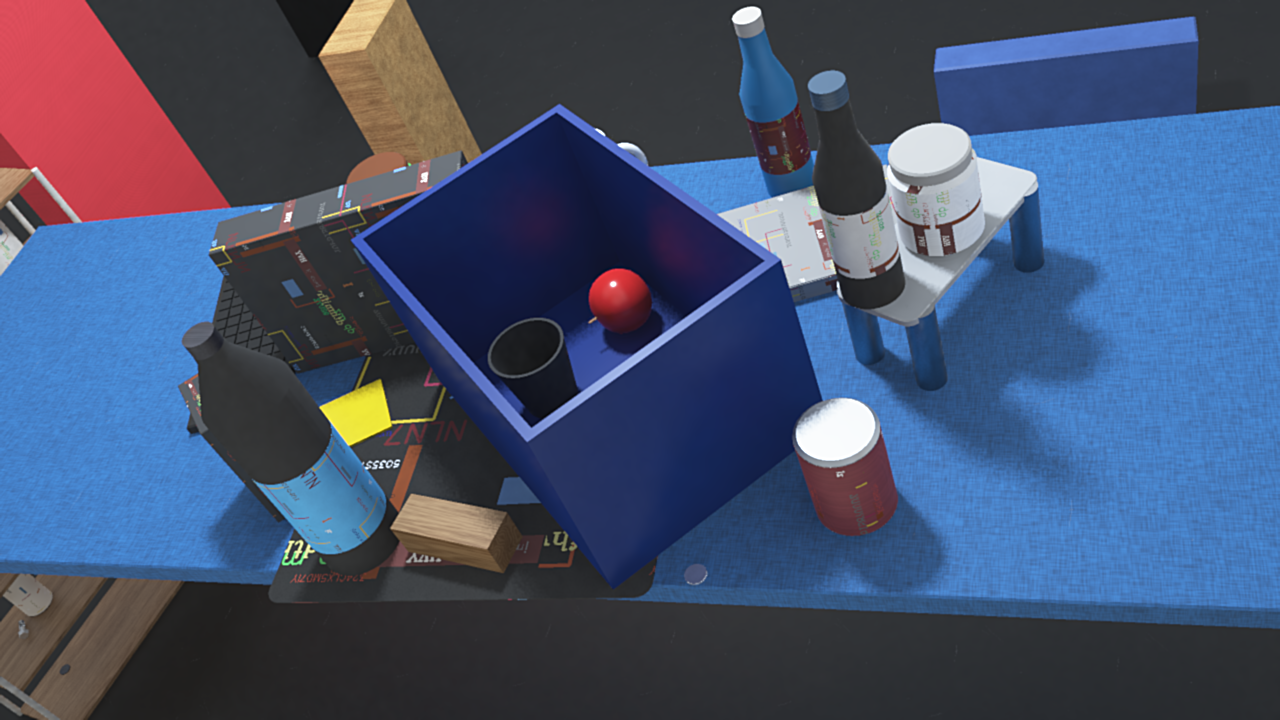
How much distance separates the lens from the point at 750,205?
1372 mm

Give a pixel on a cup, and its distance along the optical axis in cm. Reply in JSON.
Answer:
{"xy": [528, 356], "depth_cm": 128.0}

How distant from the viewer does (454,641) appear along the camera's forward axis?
201.8 cm

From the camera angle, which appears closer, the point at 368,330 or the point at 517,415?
the point at 517,415

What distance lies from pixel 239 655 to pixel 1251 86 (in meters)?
2.19

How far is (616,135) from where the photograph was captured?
2876 mm

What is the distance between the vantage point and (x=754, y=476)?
1128 millimetres

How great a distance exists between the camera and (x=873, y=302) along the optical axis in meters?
1.09

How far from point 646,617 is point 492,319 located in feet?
2.53

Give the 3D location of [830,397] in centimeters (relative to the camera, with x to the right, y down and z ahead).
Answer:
(18.7, 3.7, 117.6)

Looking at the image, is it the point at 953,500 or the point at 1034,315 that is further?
the point at 1034,315

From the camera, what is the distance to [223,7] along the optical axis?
4087 mm

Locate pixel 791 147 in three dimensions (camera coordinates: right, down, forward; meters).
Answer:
(0.169, -0.237, 1.340)

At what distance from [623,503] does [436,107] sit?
1756 mm

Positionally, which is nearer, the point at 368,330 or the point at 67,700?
the point at 368,330

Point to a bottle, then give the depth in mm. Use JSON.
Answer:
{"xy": [292, 452], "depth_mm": 1077}

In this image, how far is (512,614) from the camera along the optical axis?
202.0 centimetres

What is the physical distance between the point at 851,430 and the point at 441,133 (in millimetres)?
1823

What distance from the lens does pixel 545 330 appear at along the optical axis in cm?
125.8
